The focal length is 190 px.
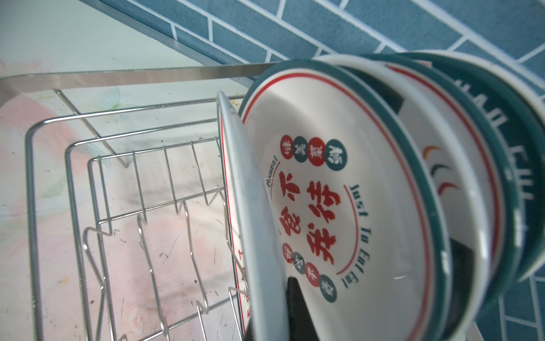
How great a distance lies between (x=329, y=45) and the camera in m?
0.248

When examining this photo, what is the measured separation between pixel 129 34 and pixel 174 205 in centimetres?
24.6

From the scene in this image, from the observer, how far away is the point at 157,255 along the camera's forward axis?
21.6 cm

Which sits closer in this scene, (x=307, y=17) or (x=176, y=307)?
(x=176, y=307)

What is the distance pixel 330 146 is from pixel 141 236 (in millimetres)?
229

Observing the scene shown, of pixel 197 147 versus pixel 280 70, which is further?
pixel 197 147

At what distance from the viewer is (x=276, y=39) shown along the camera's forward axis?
10.41 inches

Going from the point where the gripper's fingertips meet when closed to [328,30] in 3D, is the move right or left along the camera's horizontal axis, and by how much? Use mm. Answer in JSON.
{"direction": "right", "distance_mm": 64}

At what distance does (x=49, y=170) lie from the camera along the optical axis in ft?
0.687

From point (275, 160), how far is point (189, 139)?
18.0 centimetres

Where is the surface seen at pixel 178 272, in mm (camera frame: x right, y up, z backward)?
(-111, -99, -217)

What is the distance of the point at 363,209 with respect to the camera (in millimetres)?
91

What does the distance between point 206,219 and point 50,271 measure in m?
0.149

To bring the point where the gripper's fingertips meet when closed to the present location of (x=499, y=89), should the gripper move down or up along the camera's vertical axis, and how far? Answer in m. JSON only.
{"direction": "up", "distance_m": 0.094}

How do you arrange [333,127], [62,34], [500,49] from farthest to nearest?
[62,34] → [500,49] → [333,127]

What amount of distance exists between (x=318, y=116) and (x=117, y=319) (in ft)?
0.857

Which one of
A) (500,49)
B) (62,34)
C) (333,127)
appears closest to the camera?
(333,127)

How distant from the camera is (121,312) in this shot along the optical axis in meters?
0.195

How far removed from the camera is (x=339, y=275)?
0.105m

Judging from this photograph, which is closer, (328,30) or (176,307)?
(176,307)

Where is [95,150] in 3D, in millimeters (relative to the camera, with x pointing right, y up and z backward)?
(-214, 31, -226)

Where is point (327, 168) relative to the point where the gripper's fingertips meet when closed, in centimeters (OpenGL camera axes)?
(2.8, 5.5, -0.7)

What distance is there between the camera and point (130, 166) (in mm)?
232

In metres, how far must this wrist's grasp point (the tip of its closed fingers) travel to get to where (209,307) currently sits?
0.167

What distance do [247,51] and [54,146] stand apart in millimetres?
266

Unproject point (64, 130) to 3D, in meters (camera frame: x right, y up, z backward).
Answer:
(-0.246, 0.053, -0.223)

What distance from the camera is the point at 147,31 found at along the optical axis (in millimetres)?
293
